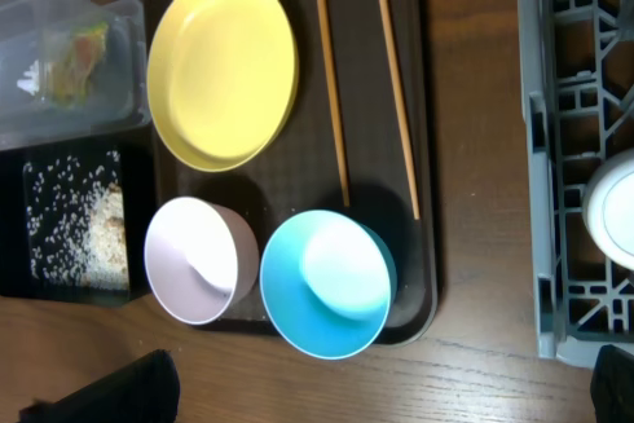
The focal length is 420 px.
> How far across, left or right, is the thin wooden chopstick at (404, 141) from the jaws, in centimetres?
right 2.1
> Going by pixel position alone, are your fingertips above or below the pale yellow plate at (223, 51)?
Below.
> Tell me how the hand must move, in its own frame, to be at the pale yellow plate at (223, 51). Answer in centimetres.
left 15.4, up 6.2, forward 37.4
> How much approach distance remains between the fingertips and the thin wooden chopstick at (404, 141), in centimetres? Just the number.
26.8
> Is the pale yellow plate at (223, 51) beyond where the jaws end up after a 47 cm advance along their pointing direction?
No.
